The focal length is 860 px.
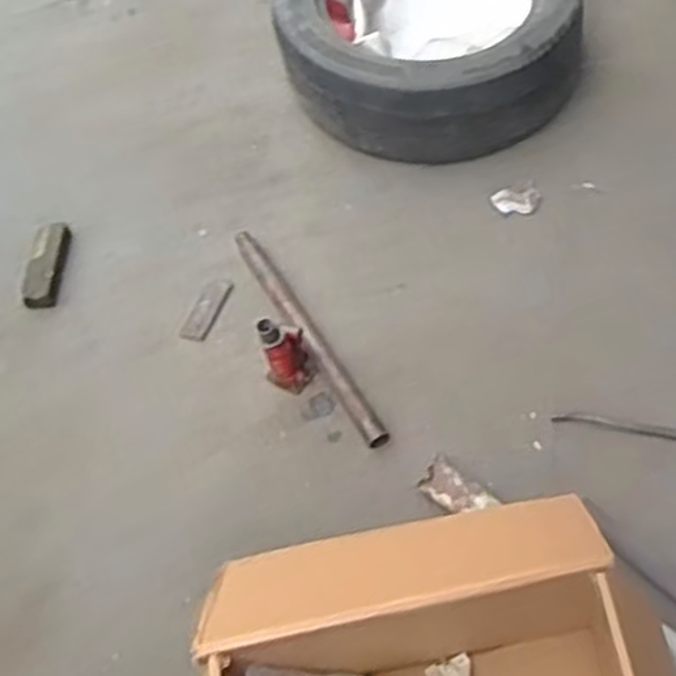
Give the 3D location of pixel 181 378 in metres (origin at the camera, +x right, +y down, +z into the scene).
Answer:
(-0.282, 0.070, 1.748)

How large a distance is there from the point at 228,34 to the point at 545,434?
4.430 ft

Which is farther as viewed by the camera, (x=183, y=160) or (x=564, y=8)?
(x=183, y=160)

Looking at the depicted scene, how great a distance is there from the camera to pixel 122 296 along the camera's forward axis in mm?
1892

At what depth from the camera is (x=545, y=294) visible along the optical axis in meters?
1.73

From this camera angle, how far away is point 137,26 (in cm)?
227.8

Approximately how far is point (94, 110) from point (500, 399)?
1.19m

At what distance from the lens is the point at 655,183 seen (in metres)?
1.79

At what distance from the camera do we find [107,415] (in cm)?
173.6

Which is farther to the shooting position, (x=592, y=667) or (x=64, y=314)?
(x=64, y=314)

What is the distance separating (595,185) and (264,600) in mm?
1123

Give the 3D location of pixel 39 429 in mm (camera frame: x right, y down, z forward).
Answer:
(-526, 160, 1751)

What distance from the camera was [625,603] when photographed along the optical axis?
1.08 metres

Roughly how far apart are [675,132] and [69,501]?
1444 millimetres

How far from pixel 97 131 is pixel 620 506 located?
1.44m

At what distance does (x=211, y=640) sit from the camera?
114.1 cm

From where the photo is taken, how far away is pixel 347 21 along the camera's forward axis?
1990 millimetres

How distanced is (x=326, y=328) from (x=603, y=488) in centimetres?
63.7

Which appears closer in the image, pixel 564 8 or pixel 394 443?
pixel 394 443

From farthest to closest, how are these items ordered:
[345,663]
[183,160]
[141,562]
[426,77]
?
[183,160] → [426,77] → [141,562] → [345,663]

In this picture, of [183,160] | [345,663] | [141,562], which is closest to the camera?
[345,663]

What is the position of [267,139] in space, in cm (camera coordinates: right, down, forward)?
(-15.3, -47.2, 206.3)

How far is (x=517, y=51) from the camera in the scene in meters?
1.76
